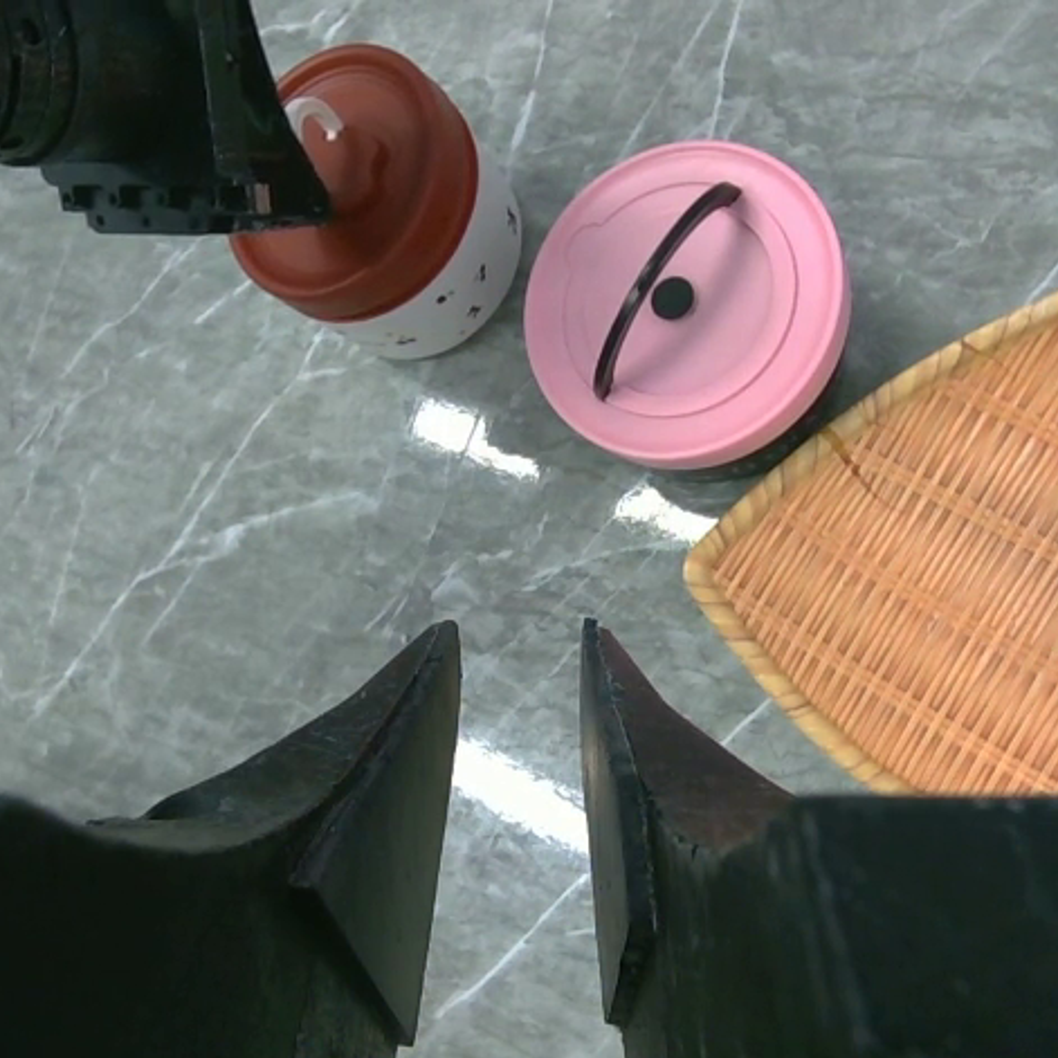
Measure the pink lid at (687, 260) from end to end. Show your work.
Real size ≈ 12.4 cm
Opposite edges: (687, 142), (687, 468)
Size in the image = 468 - 142 = 326 px
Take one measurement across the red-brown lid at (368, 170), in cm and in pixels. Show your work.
Real size ≈ 11.3 cm
Opposite edges: (323, 320), (403, 56)
Size in the image = sqrt((403 - 323)^2 + (320 - 56)^2) = 276 px
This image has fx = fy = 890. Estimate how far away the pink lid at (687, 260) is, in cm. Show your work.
Distance = focal length * real size / size in the image = 890 * 12.4 / 326 = 33.9 cm
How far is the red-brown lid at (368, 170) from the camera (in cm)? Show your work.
Distance = focal length * real size / size in the image = 890 * 11.3 / 276 = 36.4 cm
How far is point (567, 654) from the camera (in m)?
0.41
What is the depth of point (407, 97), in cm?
36.1
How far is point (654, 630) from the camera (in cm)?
39.3
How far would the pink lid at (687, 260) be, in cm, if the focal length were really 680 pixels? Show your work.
Distance = focal length * real size / size in the image = 680 * 12.4 / 326 = 25.9 cm
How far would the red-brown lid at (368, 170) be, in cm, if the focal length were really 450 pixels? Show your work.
Distance = focal length * real size / size in the image = 450 * 11.3 / 276 = 18.4 cm
